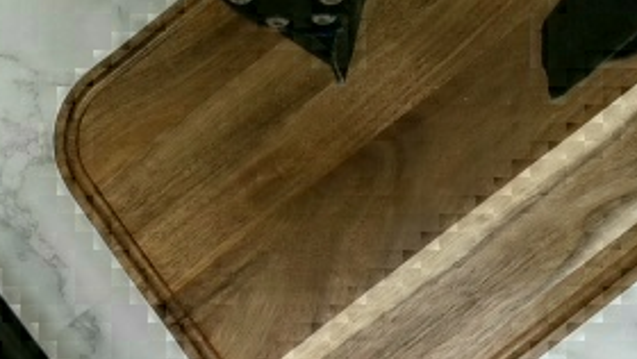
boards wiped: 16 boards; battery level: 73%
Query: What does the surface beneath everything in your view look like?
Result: It is a whitish surface with grey, marble-like veins.
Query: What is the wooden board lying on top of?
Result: The wooden board is lying on a pale marbled surface.
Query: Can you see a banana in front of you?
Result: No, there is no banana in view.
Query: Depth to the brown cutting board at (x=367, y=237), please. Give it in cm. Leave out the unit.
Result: 42.6
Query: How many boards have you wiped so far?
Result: You have wiped 16 boards so far.
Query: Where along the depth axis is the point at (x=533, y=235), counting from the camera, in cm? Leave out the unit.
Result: 42.0
